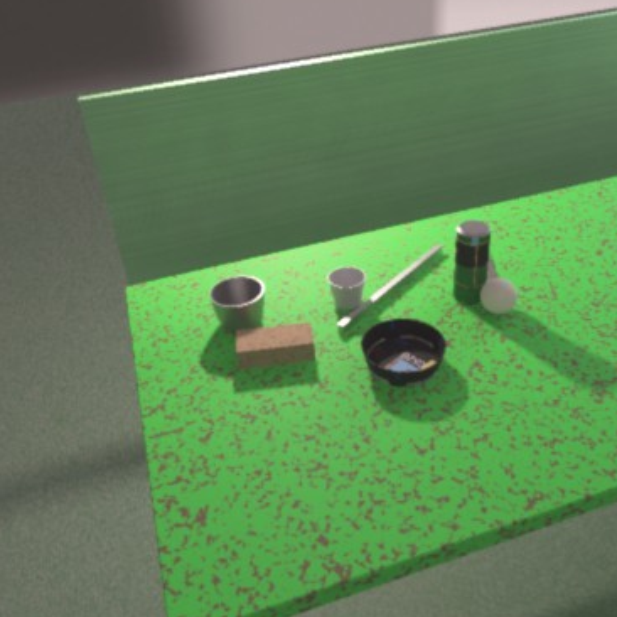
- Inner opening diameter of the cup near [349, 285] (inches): 2.4
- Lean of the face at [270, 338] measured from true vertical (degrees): 90
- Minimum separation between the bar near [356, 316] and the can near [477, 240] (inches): 3.2
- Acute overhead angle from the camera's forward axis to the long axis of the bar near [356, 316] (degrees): 44
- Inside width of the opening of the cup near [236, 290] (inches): 3.3
